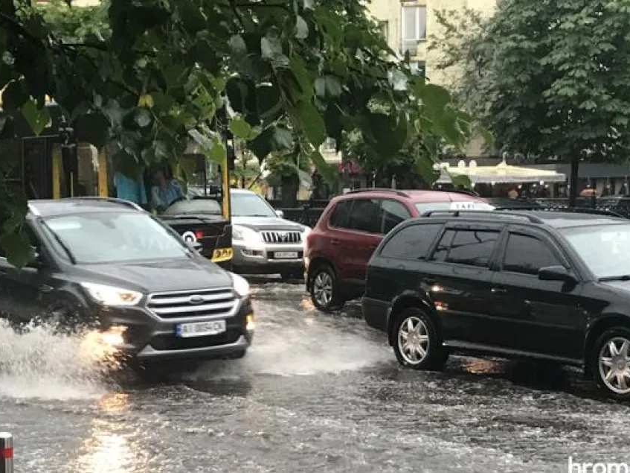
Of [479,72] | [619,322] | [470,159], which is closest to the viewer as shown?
[619,322]

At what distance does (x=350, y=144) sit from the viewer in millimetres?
3526

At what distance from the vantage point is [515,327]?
1055 centimetres

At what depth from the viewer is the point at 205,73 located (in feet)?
14.3

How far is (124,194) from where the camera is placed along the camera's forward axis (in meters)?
16.4

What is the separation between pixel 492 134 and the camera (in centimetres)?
422

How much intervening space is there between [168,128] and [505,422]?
5247 millimetres

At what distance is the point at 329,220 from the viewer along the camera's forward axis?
1714 cm

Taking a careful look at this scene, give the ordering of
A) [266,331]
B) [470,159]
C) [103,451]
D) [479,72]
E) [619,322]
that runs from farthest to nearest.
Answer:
1. [470,159]
2. [479,72]
3. [266,331]
4. [619,322]
5. [103,451]

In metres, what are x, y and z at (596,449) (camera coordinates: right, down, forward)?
(1.92, 1.45, 7.83)

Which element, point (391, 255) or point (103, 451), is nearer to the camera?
point (103, 451)

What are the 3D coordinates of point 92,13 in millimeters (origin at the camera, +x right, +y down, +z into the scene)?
(-1570, -1577, 7954)

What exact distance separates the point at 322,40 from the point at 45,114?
1468 millimetres

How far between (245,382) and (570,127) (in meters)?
23.7

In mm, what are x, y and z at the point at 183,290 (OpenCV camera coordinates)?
(-1232, 509, 10581)

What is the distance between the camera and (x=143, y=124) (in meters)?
4.07

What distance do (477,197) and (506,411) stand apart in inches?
286

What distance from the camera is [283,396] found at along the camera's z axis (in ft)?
32.9

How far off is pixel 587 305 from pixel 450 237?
2.09 meters

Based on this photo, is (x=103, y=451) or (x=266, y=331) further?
(x=266, y=331)

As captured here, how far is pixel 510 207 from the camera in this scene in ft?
54.6

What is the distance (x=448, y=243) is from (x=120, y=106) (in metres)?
7.81

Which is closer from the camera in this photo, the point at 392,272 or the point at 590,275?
the point at 590,275
